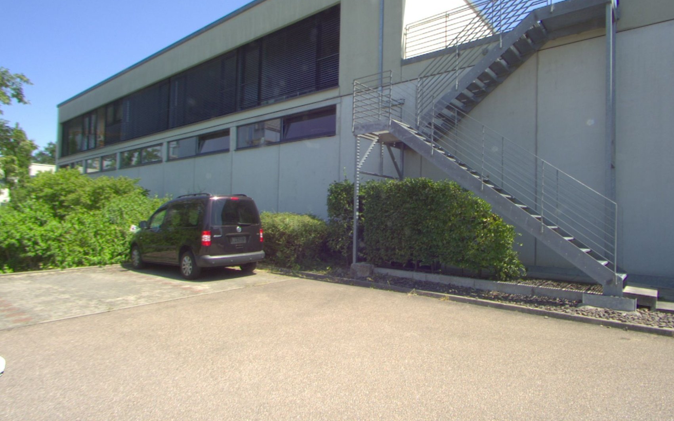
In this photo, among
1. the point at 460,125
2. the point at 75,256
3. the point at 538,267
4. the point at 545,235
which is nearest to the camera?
the point at 545,235

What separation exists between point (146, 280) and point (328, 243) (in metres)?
4.46

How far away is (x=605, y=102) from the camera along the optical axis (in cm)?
768

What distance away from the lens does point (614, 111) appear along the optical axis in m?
6.95

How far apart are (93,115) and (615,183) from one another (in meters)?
30.4

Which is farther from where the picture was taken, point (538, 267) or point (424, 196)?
point (538, 267)

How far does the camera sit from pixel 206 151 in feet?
70.0

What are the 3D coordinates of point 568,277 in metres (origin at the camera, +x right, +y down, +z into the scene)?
(4.69, 1.31, 7.72)

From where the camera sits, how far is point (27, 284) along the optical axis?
7955 millimetres

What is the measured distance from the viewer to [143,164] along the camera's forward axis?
21.4 meters

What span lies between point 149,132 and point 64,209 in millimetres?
5744

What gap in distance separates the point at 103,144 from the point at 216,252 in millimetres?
22035

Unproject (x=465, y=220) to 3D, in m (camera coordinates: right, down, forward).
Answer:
(2.56, 0.18, 7.64)

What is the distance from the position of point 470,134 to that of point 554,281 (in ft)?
12.7

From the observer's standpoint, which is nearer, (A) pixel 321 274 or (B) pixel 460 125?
(A) pixel 321 274

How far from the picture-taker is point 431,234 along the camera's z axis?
24.9 feet

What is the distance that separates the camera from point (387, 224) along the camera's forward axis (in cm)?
826

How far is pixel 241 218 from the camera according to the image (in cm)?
991

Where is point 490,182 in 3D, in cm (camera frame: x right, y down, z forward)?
(318, -56, 795)

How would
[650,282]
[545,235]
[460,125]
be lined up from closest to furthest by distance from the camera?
1. [545,235]
2. [650,282]
3. [460,125]

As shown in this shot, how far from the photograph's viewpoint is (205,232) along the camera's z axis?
27.5 feet

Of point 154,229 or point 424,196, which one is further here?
point 154,229

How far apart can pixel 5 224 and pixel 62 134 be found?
2659 centimetres
